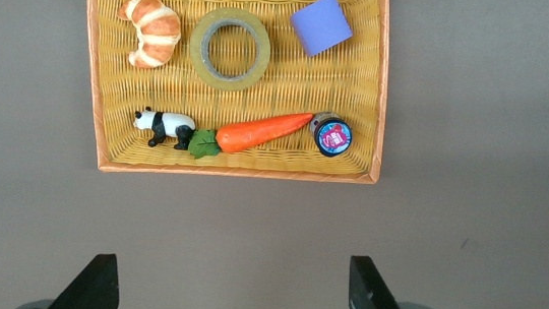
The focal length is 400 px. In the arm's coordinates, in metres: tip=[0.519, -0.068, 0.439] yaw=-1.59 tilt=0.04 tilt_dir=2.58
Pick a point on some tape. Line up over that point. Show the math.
Tape: pixel (225, 16)
Going straight down, the gripper lands at: (257, 137)
Gap right in the picture ≈ -0.040 m
Gap up in the picture ≈ 0.170 m
Picture right, in the arm's axes = (cos(yaw), sin(yaw)) = (cos(-1.59), sin(-1.59)) = (-0.019, -1.000)
Picture up, in the arm's axes = (-sin(yaw), cos(yaw)) = (1.000, -0.019)
Move = gap right * picture right + gap up * picture up = -0.040 * (-0.019, -1.000) + 0.170 * (1.000, -0.019) = (0.171, 0.037) m
Goal = tip + move = (0.519, -0.068) + (0.171, 0.037) = (0.690, -0.031) m
Distance to move = sqrt(0.171^2 + 0.037^2) = 0.175 m
Lined up already (within 0.02 m)? 0.175 >= 0.02, so no
